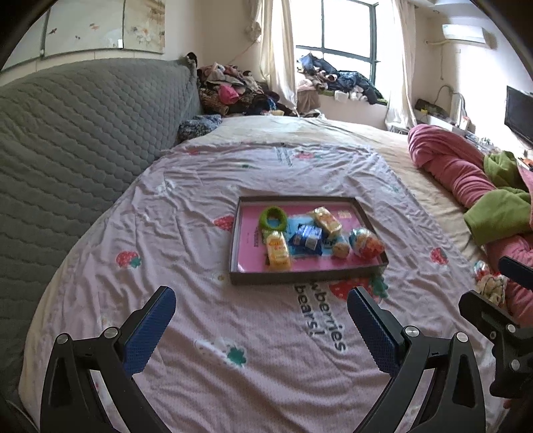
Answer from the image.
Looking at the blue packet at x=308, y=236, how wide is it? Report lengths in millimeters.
60 mm
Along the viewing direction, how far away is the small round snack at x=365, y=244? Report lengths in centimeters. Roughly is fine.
Maybe 36 cm.
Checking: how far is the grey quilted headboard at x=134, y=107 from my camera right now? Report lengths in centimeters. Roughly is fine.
It's about 68 cm away.
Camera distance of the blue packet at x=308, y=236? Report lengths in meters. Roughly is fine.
It's roughly 0.40 m from the lens.
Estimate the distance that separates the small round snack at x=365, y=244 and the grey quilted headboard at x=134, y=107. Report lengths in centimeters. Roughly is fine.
102 cm
